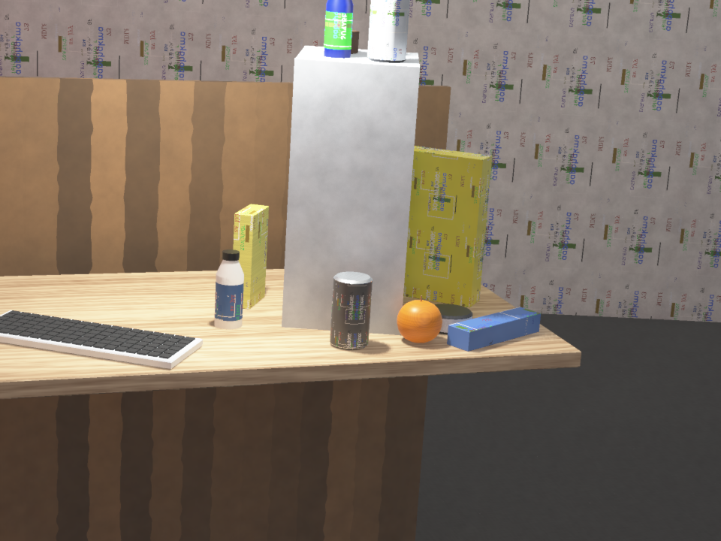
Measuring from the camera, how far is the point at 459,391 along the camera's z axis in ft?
13.751

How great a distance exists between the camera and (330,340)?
2256 millimetres

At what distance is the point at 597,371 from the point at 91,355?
2.665 meters

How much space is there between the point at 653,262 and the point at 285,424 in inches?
99.35

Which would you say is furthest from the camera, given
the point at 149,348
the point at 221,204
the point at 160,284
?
the point at 221,204

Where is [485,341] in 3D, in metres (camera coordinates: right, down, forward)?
(0.217, 0.123, 2.295)

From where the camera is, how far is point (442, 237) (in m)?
2.520

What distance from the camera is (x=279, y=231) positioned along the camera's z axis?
2.812 metres

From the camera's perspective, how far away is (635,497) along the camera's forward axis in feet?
11.429

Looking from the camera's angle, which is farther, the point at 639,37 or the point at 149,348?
the point at 639,37

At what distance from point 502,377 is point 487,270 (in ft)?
2.584

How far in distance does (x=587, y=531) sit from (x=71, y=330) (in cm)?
159.4

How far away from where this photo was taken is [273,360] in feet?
7.087

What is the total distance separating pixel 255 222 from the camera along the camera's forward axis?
2.399 meters

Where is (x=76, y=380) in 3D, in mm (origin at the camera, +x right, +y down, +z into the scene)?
(-435, 169, 2028)

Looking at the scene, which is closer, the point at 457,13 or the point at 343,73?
the point at 343,73

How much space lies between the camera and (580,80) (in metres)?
4.879

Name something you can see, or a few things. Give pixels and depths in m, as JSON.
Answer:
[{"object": "bottle", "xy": [229, 291], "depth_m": 2.287}]
